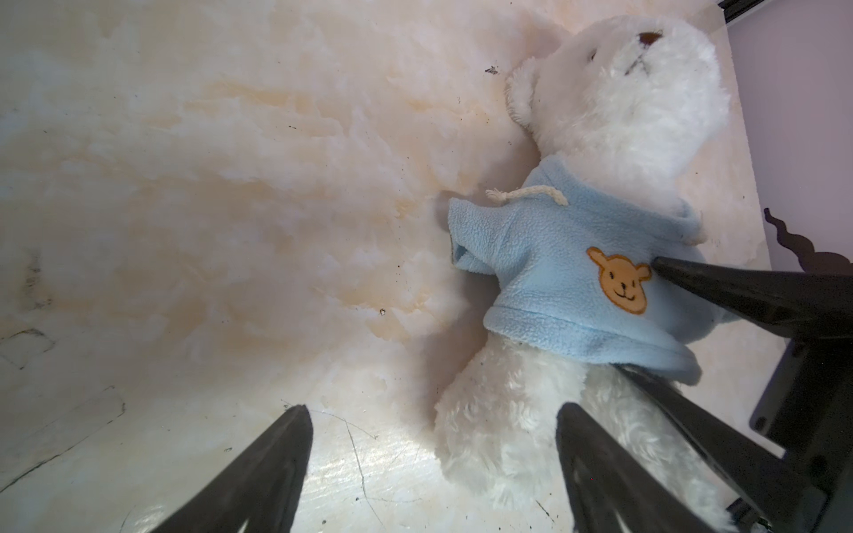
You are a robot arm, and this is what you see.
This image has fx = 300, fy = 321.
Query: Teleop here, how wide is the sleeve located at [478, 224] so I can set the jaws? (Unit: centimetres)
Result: 3.3 cm
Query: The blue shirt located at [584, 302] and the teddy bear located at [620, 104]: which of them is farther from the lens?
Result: the teddy bear
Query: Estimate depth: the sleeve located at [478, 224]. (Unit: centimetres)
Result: 18.3 cm
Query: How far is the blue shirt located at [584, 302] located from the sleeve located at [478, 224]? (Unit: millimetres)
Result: 71 mm
